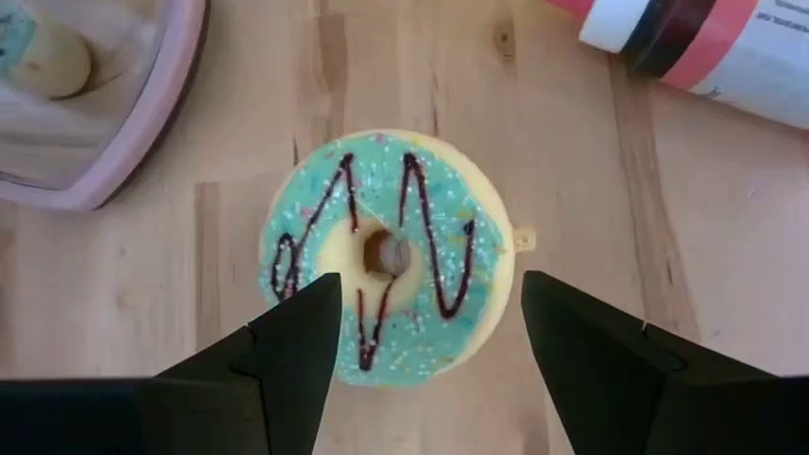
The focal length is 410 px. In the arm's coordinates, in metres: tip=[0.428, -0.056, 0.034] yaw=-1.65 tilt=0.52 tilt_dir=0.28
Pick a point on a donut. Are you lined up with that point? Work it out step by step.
Donut: at (388, 216)
Spot straight below the gripper: (444, 292)
Gap right in the image: about -0.018 m
Gap up in the image: about 0.023 m
Image right, in the arm's axes = (cos(yaw), sin(yaw)) = (cos(-1.65), sin(-1.65)) = (-0.079, -0.997)
Image up, in the arm's axes = (-sin(yaw), cos(yaw)) = (0.997, -0.079)
Move = gap right * image right + gap up * image up = -0.018 * (-0.079, -0.997) + 0.023 * (0.997, -0.079) = (0.024, 0.016) m
Target = tip + move = (0.428, -0.056) + (0.024, 0.016) = (0.452, -0.040) m
Length of the move = sqrt(0.024^2 + 0.016^2) = 0.029 m
Lined up (within 0.02 m)? 0.029 >= 0.02, so no
